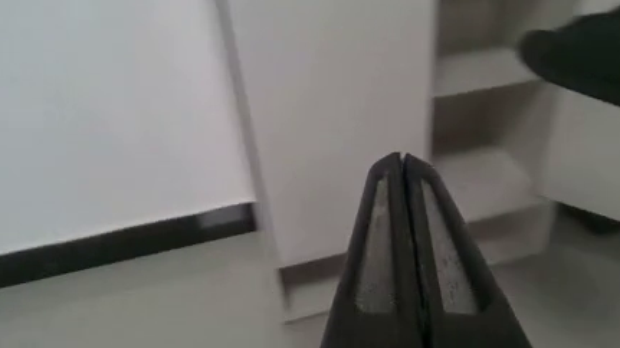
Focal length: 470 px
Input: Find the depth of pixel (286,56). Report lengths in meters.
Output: approximately 0.475 meters
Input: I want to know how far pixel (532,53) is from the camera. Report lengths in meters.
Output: approximately 0.323 meters
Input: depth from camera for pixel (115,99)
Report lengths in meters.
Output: approximately 0.695 meters
